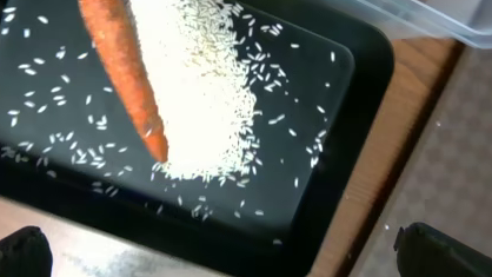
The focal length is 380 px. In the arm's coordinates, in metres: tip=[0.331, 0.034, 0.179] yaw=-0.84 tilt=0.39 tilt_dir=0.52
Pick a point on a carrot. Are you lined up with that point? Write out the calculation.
Carrot: pixel (101, 5)
Going straight down, the gripper lands at: (196, 138)
Offset right in the picture ≈ -0.062 m
Offset up in the picture ≈ 0.089 m
Picture right, in the arm's axes = (cos(yaw), sin(yaw)) = (cos(-0.84), sin(-0.84)) = (0.667, -0.745)
Picture up, in the arm's axes = (-sin(yaw), cos(yaw)) = (0.745, 0.667)
Move = offset right × picture right + offset up × picture up = -0.062 × (0.667, -0.745) + 0.089 × (0.745, 0.667) = (0.025, 0.106) m
New position = tip + move = (0.331, 0.034) + (0.025, 0.106) = (0.356, 0.140) m
Length of the move = √(0.025² + 0.106²) = 0.109 m
Lined up (within 0.02 m)? 0.109 ≥ 0.02, so no
